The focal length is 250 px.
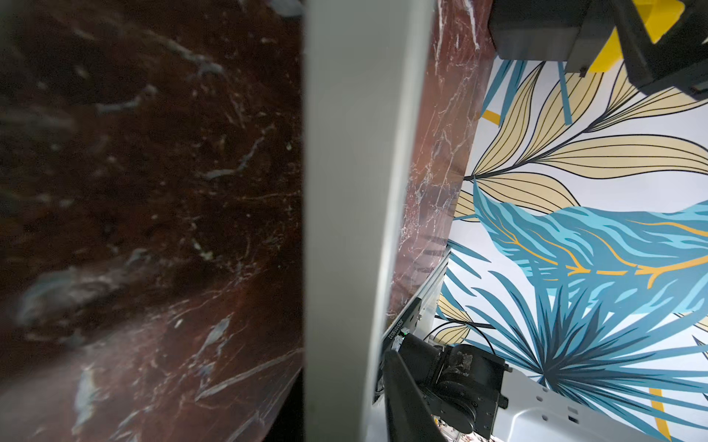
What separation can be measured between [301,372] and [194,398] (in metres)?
0.080

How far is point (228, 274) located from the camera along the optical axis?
0.116m

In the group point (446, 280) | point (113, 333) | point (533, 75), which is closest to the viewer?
point (113, 333)

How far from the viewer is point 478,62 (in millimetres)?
355

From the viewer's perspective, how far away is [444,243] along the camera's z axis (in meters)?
0.539

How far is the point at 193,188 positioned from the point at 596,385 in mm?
775

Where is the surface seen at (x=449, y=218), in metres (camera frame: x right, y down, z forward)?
(0.195, -0.003, 0.503)

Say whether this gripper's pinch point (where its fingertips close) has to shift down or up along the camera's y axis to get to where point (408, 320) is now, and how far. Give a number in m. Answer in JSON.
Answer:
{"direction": "down", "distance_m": 0.107}

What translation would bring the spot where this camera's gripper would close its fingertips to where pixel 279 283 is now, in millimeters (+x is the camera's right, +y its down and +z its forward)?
(-44, -16, 51)

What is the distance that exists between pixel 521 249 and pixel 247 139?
59.7cm

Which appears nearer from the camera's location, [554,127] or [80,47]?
[80,47]

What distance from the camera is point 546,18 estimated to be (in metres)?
0.298

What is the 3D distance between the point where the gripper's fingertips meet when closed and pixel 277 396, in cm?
12.0

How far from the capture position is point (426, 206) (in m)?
0.347

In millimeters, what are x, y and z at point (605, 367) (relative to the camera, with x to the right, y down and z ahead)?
(503, 275, 493)

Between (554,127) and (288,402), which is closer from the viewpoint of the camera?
(288,402)

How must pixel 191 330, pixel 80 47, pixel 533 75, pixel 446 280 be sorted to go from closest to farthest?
pixel 80 47, pixel 191 330, pixel 533 75, pixel 446 280

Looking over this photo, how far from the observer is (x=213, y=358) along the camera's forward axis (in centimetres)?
12.3

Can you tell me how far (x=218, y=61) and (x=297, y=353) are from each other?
0.569 ft

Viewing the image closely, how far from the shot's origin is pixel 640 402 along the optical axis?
47.4 cm

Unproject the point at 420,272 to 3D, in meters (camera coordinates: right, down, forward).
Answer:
(0.117, 0.086, 0.433)

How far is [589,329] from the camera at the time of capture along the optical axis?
494mm

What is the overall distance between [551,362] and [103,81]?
0.777 metres

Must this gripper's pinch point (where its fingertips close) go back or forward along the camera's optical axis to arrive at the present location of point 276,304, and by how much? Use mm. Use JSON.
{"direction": "forward", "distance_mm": 53}

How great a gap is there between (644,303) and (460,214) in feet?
1.106

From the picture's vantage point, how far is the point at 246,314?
133 mm

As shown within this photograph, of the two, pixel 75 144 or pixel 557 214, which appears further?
pixel 557 214
